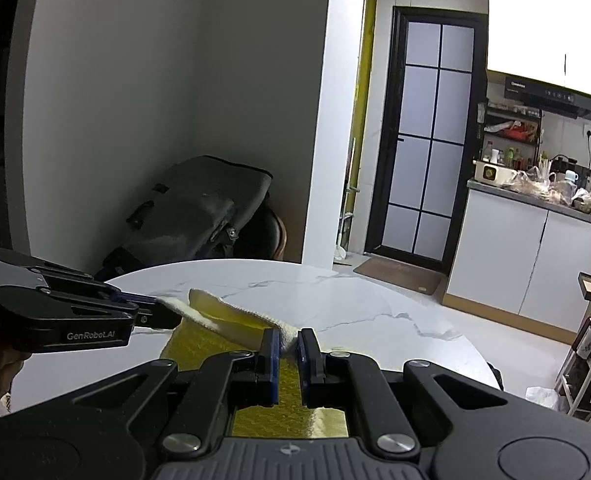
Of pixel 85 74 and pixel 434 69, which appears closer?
pixel 85 74

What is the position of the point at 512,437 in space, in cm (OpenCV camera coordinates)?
(3.9, 3.5, 5.0)

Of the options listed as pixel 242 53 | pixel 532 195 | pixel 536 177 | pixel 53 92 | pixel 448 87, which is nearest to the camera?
pixel 53 92

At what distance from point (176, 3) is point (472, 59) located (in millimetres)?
2069

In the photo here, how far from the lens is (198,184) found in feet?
3.260

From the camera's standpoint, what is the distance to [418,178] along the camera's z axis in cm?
254.8

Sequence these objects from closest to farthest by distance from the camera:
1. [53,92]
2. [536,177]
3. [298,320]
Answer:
1. [298,320]
2. [53,92]
3. [536,177]

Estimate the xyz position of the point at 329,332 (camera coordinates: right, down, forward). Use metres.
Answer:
(0.044, 0.120, 0.460)

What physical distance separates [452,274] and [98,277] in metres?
1.853

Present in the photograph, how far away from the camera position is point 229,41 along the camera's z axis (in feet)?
3.402

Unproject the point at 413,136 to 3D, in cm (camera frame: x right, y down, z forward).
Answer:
(86.2, -76.0, 248.8)

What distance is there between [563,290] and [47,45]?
2.503 meters

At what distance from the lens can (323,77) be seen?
936 millimetres

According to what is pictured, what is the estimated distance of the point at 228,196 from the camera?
0.966m

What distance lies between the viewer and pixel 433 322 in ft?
1.677

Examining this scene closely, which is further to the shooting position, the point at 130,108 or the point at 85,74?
the point at 130,108

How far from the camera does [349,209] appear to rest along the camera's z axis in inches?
108.97

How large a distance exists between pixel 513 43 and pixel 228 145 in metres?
1.773

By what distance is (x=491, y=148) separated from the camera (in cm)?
209.5

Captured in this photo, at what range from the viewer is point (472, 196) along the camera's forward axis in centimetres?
185.9

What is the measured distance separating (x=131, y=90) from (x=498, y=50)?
1.944 m

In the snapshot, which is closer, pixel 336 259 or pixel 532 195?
pixel 532 195

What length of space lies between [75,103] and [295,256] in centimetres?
77.9
